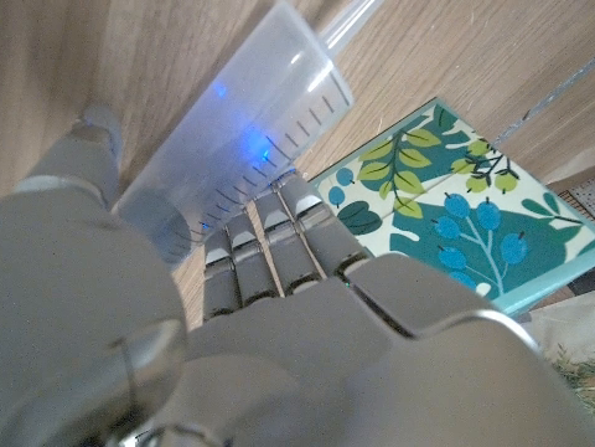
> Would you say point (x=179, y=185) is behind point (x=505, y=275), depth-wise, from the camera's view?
no
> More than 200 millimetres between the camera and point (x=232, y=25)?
no
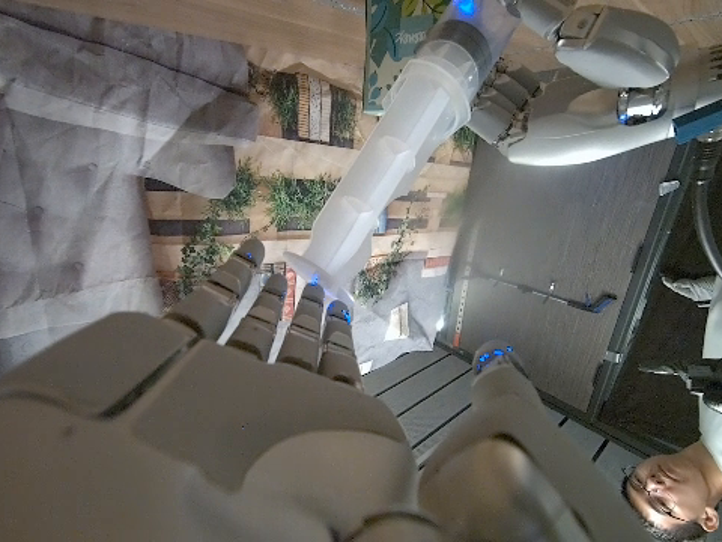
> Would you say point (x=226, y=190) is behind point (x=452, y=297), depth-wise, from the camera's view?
no
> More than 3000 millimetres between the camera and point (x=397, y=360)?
no
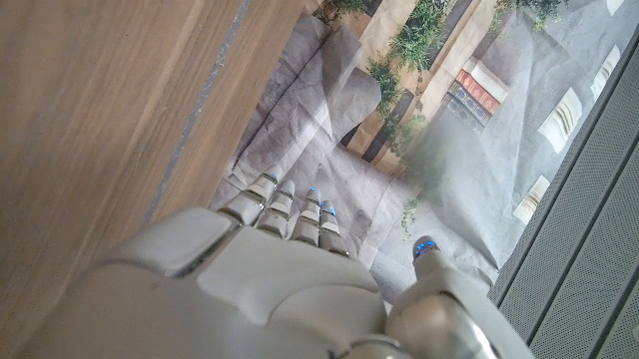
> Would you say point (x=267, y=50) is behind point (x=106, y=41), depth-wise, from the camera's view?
yes
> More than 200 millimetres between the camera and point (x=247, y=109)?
yes
